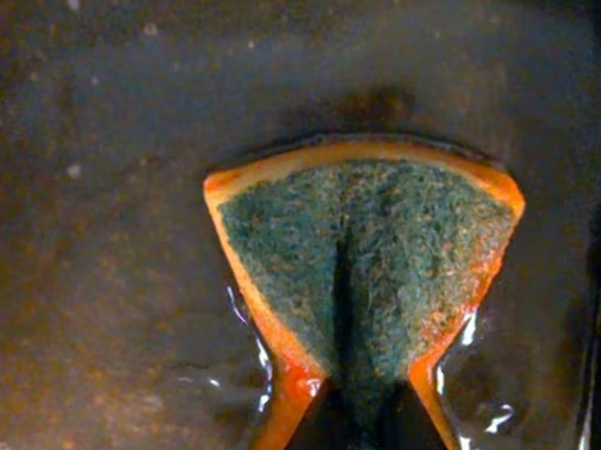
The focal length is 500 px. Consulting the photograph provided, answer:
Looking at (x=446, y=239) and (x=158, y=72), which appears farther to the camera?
(x=158, y=72)

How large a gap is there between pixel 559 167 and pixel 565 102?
1.4 centimetres

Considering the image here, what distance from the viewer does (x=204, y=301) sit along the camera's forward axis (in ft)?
0.349

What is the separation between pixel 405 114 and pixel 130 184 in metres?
0.057

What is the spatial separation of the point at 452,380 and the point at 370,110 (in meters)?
0.060

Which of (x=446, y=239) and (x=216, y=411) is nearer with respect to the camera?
(x=446, y=239)

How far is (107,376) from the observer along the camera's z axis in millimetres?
112

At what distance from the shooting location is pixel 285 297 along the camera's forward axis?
8.6 centimetres

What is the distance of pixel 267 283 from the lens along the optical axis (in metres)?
0.088

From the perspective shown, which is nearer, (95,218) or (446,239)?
(446,239)

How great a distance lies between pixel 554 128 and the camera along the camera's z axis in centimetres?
9.6

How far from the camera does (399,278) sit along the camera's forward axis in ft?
0.265

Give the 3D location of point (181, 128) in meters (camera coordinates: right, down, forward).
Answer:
(-0.023, -0.019, 0.102)

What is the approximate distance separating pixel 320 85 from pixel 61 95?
0.053 meters

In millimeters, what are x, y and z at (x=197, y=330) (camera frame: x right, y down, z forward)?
(-21, 22, 107)

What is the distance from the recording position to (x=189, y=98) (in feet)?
0.332

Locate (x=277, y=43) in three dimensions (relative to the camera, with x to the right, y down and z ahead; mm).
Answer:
(-4, -35, 98)

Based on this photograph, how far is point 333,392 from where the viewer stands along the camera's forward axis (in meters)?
0.083

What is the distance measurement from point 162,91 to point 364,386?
6.8 cm

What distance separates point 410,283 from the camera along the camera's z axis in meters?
0.081
